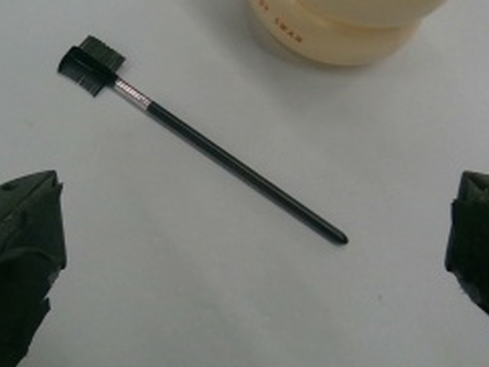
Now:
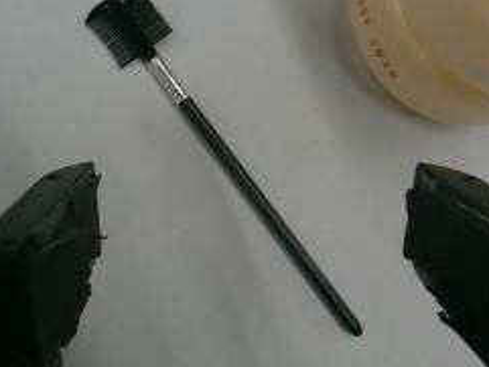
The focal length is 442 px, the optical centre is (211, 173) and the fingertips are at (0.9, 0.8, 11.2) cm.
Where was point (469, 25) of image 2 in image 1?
out of view
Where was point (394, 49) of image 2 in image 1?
[293, 21]
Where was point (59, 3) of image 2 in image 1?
[34, 63]
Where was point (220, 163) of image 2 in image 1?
[193, 144]
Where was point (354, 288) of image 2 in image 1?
[330, 210]
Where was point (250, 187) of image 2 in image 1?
[222, 155]
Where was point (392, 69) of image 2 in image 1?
[297, 36]
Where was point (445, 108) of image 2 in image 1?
[350, 53]
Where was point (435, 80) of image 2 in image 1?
[333, 34]
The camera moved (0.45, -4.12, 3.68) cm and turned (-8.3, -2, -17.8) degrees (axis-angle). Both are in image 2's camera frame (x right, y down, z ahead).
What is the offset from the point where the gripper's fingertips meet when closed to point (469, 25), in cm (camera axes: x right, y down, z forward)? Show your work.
Same point in image 1: out of view, so can't triangulate
Depth by eye ≈ 13.5 cm
Right of the camera = (x - centre x) × depth / focal length = (469 - 211) × 13.5 / 442 = 7.9 cm
Down from the camera = (y - centre y) × depth / focal length = (25 - 173) × 13.5 / 442 = -4.5 cm
Offset = (right, down, depth) - fingertips = (7.9, -4.5, 13.5) - (0.9, 0.8, 11.2) = (7.0, -5.3, 2.3) cm
Would closing now pinch that exact spot? no
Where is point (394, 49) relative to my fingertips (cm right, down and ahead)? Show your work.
Same point in image 1: (293, 21)
Lens distortion: small
With the camera's turn undone = (293, 21) rotated by (8.3, 2, 17.8) degrees = (370, -18)
Disparity in y = -18 - 49 = -67 px
Pixels from centre = -18 - 173 = -191 px
Depth = (focal length × move down - pixels from centre × move ahead) / disparity = (442 × (-4.12) - (-191) × 3.68) / (-67) = (-1821.04 - (-702.88)) / (-67) = -1118.16 / (-67) = 16.7 cm
Right of the camera = (x - centre x) × depth / focal length = (394 - 211) × 16.7 / 442 = 6.9 cm
Down from the camera = (y - centre y) × depth / focal length = (49 - 173) × 16.7 / 442 = -4.7 cm
Offset = (right, down, depth) - fingertips = (6.9, -4.7, 16.7) - (0.9, 0.8, 11.2) = (6.0, -5.5, 5.5) cm
Would closing now pinch that exact spot? no
